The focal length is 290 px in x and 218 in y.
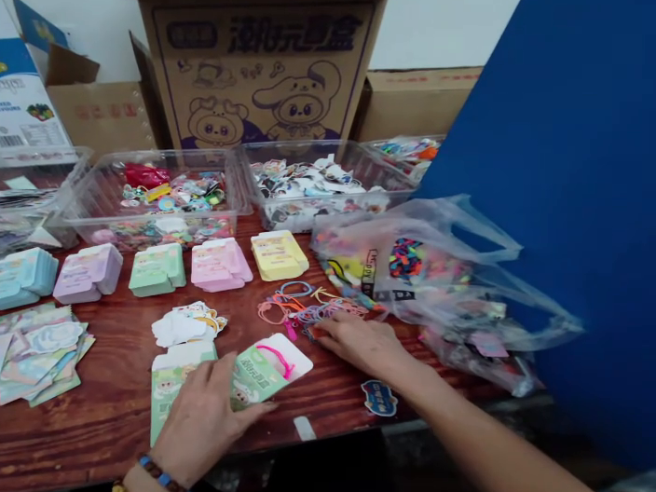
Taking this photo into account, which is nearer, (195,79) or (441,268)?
(441,268)

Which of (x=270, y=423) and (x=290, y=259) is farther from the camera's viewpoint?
(x=290, y=259)

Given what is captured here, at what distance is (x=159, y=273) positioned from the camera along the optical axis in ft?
1.441

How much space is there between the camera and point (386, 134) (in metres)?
1.107

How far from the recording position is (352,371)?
1.315 feet

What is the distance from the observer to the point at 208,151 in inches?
36.04

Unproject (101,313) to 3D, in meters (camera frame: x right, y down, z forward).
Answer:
(-0.373, 0.144, 0.392)

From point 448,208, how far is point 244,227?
1.320ft

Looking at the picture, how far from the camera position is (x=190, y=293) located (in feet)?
1.546

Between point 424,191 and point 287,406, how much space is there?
57.7 centimetres

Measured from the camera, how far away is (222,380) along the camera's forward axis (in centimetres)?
25.6

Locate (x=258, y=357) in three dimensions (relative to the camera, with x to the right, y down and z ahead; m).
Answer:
(-0.074, 0.163, 0.295)

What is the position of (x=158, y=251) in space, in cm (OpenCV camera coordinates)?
(-31.8, 1.0, 49.8)

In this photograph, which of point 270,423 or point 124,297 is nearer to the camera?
point 270,423

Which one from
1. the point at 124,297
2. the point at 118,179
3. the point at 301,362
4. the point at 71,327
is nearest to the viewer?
the point at 301,362

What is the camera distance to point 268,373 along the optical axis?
0.286 meters

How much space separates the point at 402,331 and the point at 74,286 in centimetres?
53.6

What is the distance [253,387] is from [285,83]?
3.096 ft

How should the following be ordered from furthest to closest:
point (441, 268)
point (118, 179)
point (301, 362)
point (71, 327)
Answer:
point (118, 179)
point (441, 268)
point (71, 327)
point (301, 362)

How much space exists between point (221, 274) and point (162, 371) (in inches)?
8.56

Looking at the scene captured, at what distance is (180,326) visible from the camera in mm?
388

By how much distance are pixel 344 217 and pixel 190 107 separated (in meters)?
0.620

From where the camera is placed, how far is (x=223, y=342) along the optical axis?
0.392m
